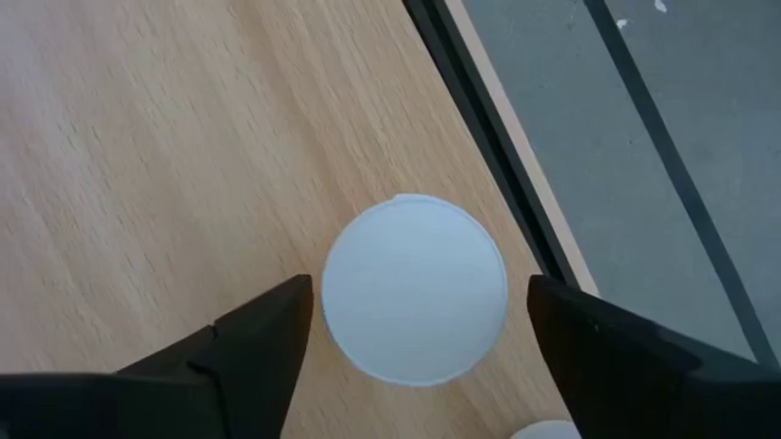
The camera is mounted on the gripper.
### The gripper tips — how far from the white cap at column 413, row 274, in inches?
Around 0.7 in.

